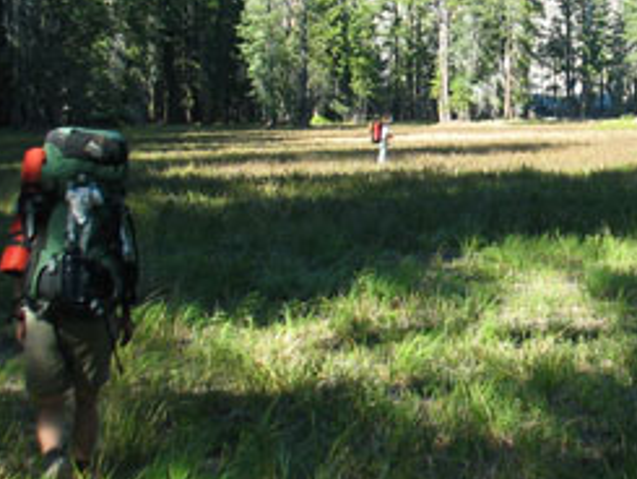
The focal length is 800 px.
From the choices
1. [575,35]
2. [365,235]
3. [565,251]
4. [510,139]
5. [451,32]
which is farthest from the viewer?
[575,35]

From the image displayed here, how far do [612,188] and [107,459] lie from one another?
11.3 m

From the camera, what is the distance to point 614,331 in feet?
20.1

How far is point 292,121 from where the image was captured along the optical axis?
4968 centimetres

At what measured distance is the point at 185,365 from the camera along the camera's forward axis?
233 inches

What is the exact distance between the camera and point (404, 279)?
8.06 meters

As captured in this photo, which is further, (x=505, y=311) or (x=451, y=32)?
(x=451, y=32)

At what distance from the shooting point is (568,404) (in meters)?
4.80

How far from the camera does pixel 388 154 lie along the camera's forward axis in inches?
941

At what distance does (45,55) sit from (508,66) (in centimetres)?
3524

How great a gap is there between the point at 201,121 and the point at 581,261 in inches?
2086

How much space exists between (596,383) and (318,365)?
190cm

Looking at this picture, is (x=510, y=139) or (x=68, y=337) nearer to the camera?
(x=68, y=337)

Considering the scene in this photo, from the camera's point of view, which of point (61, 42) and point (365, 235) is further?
point (61, 42)

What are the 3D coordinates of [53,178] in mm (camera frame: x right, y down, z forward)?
(-1114, -282, 3801)

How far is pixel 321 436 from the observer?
458cm

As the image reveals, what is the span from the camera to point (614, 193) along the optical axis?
1303cm

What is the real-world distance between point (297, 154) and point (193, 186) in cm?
845

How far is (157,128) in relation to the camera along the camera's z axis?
4876 centimetres

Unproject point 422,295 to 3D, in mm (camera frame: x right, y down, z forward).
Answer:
(998, 518, 7567)

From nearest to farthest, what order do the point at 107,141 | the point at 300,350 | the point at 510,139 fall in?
the point at 107,141 → the point at 300,350 → the point at 510,139

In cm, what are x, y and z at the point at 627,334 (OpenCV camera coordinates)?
(242, 75, 602)

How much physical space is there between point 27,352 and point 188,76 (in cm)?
5637
